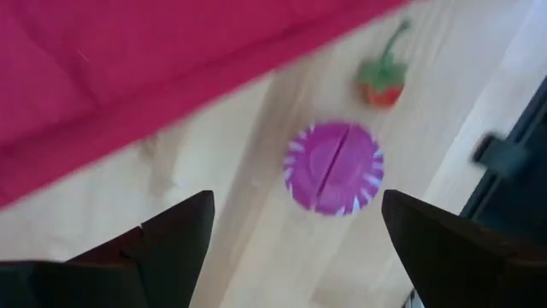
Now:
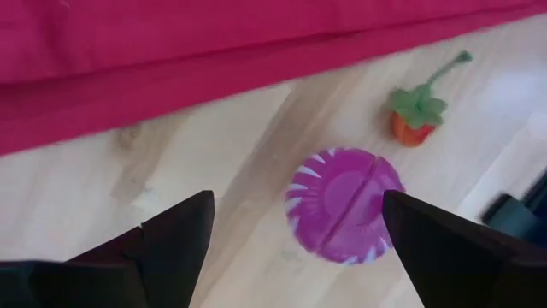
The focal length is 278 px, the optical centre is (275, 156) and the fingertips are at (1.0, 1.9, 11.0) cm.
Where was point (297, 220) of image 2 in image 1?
[292, 186]
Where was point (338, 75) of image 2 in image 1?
[309, 57]
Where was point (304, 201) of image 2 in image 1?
[295, 170]
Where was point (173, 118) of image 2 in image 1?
[182, 123]
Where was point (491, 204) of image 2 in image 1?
[477, 147]
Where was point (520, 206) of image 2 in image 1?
[508, 145]
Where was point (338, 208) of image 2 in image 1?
[322, 171]
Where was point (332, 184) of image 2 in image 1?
[314, 153]
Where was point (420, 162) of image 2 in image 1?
[400, 119]
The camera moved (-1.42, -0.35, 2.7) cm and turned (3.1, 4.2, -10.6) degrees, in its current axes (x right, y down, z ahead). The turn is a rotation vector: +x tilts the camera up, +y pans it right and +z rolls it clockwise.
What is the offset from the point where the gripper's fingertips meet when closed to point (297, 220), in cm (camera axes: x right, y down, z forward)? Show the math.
Match in image 1: (292, 186)
Lens distortion: small
Corrected for the turn = (292, 186) rotated by (-3.1, -4.2, 10.6) degrees = (265, 202)
Parallax in x = 265 − 297 = -32 px
Pixels from centre = 265 − 275 = -10 px
Depth = (focal length × move right − pixels from centre × move ahead) ÷ parallax = (278 × (-1.42) − (-10) × 2.7) ÷ (-32) = (-394.76 − (-27)) ÷ (-32) = -367.76 ÷ (-32) = 11.5 cm
Right of the camera = (x − centre x) × depth ÷ focal length = (297 − 275) × 11.5 ÷ 278 = 0.9 cm
Down from the camera = (y − centre y) × depth ÷ focal length = (220 − 156) × 11.5 ÷ 278 = 2.6 cm
From the fingertips = (right, down, depth) − fingertips = (0.9, 2.6, 11.5) − (1.0, 1.9, 11.0) = (-0.1, 0.7, 0.5) cm
Would closing now pinch that exact spot? yes
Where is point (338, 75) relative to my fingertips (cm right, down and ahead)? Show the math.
Match in image 1: (309, 57)
Lens distortion: small
Corrected for the turn = (309, 57) rotated by (-3.1, -4.2, 10.6) degrees = (304, 80)
Parallax in x = 304 − 338 = -34 px
Pixels from centre = 304 − 275 = 29 px
Depth = (focal length × move right − pixels from centre × move ahead) ÷ parallax = (278 × (-1.42) − 29 × 2.7) ÷ (-34) = (-394.76 − 78.3) ÷ (-34) = -473.06 ÷ (-34) = 13.9 cm
Right of the camera = (x − centre x) × depth ÷ focal length = (338 − 275) × 13.9 ÷ 278 = 3.2 cm
Down from the camera = (y − centre y) × depth ÷ focal length = (75 − 156) × 13.9 ÷ 278 = -4.1 cm
From the fingertips = (right, down, depth) − fingertips = (3.2, -4.1, 13.9) − (1.0, 1.9, 11.0) = (2.2, -6.0, 2.9) cm
Would closing now pinch that exact spot? no
